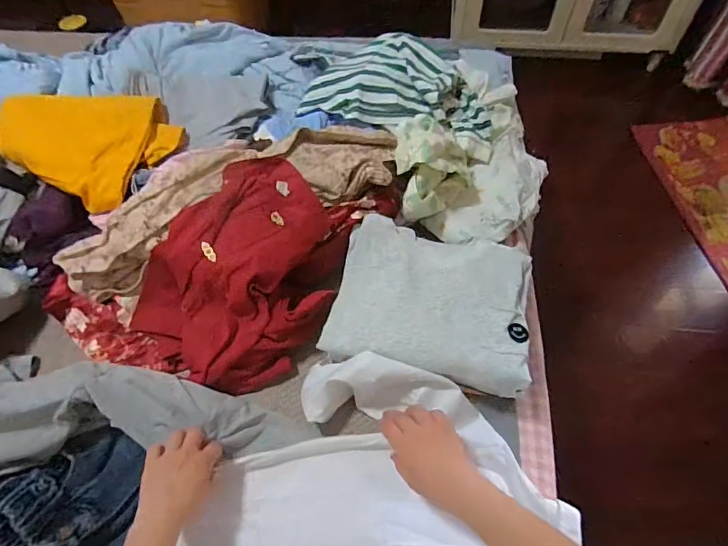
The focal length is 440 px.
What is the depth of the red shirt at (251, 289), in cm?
67.2
